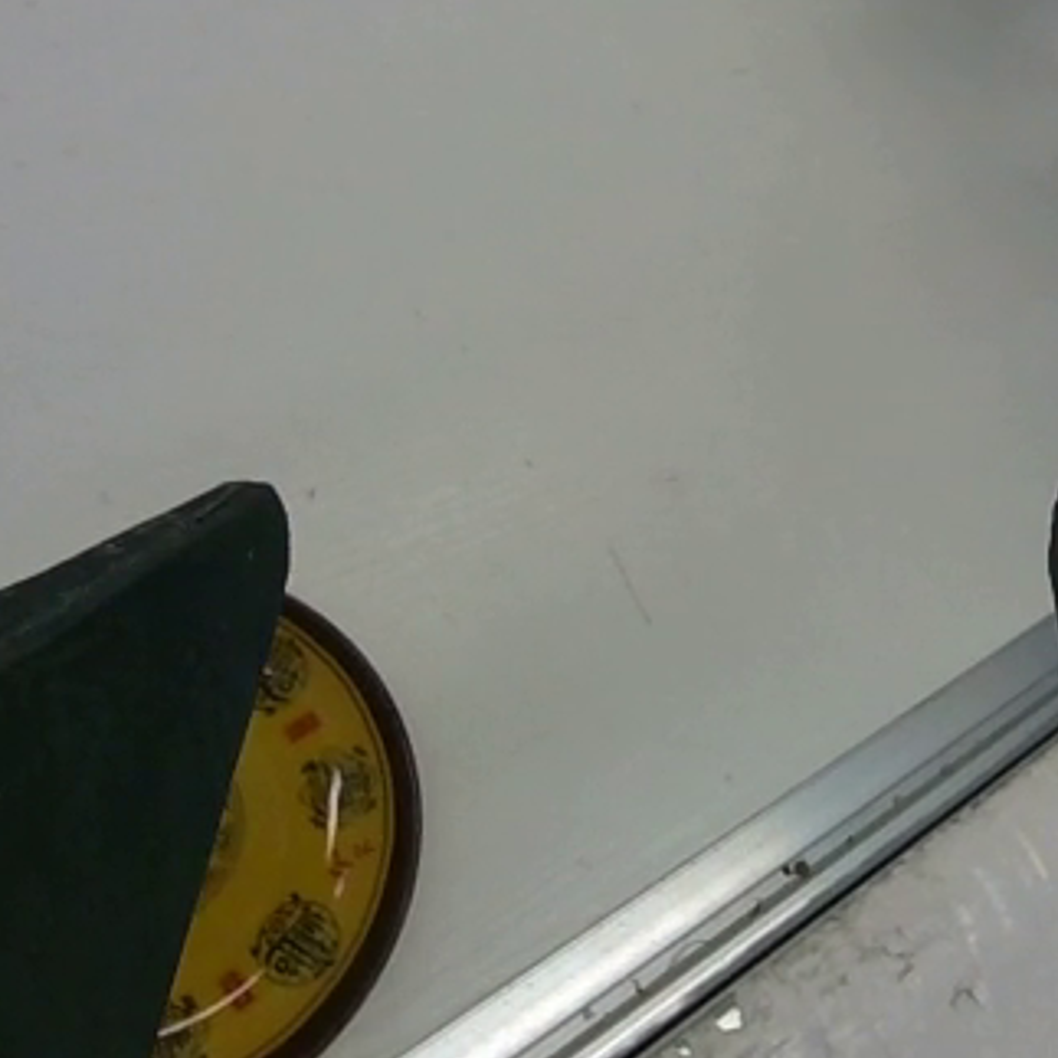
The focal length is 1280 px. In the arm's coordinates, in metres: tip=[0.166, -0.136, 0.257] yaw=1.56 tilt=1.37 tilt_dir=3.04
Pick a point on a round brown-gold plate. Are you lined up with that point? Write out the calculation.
Round brown-gold plate: at (306, 889)
Spot straight below the gripper: (313, 805)
Gap right in the image: about 0.001 m
Gap up in the image: about -0.023 m
Image right, in the arm's axes = (cos(yaw), sin(yaw)) = (cos(1.56), sin(1.56)) = (0.011, 1.000)
Image up, in the arm's axes = (-sin(yaw), cos(yaw)) = (-1.000, 0.011)
Move = gap right * image right + gap up * image up = 0.001 * (0.011, 1.000) + (-0.023) * (-1.000, 0.011) = (0.023, 0.001) m
New position = tip + move = (0.166, -0.136) + (0.023, 0.001) = (0.189, -0.135) m
Length of the move = sqrt(0.023^2 + 0.001^2) = 0.023 m
Lined up (within 0.02 m)? 0.023 >= 0.02, so no
